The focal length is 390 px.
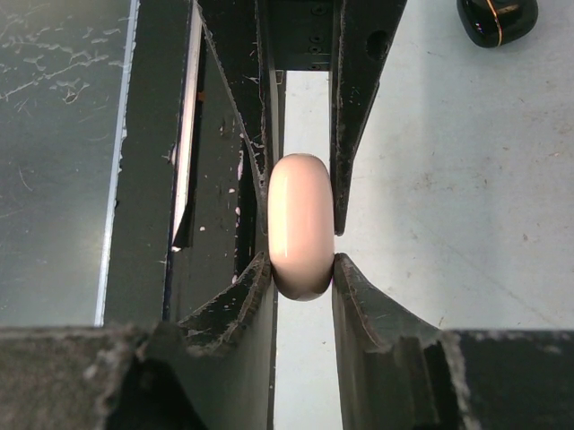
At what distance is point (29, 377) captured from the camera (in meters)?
0.033

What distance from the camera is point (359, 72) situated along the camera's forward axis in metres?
0.125

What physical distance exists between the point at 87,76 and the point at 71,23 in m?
0.071

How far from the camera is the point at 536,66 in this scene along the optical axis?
253 mm

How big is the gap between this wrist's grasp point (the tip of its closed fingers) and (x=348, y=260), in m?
0.023

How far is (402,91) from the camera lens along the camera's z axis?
11.09 inches

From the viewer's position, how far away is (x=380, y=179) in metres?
0.276

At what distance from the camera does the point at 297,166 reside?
0.446ft

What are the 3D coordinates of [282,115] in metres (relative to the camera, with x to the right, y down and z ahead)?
(-0.003, -0.080, 0.311)

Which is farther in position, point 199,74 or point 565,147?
point 199,74

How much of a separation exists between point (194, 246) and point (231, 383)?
0.847 ft

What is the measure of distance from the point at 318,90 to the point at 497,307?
20.2cm

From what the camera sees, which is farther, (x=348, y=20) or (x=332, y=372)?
(x=332, y=372)

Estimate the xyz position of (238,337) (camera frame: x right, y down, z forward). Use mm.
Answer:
(-9, 23, 74)

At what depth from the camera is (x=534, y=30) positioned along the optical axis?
25.8cm

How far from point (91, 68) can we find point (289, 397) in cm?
35.1

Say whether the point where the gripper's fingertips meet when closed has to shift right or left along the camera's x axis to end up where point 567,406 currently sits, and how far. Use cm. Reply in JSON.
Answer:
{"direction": "right", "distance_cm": 1.6}

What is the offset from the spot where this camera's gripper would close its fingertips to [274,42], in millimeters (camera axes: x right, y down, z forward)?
(-11, -88, 6)

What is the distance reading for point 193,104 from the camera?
0.337 meters

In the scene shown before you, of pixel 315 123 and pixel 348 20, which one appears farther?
pixel 315 123

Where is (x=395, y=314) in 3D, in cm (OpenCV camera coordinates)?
(2.4, 2.2, 8.5)

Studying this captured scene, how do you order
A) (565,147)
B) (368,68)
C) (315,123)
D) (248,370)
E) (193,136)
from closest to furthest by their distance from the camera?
(248,370), (368,68), (565,147), (315,123), (193,136)

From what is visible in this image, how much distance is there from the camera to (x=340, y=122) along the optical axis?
0.445ft

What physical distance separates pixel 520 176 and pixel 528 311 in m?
0.087

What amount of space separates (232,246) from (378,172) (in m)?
0.125

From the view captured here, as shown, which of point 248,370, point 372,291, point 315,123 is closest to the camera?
point 248,370

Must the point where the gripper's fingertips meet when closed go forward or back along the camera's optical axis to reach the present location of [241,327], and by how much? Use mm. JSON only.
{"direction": "back", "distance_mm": 69}
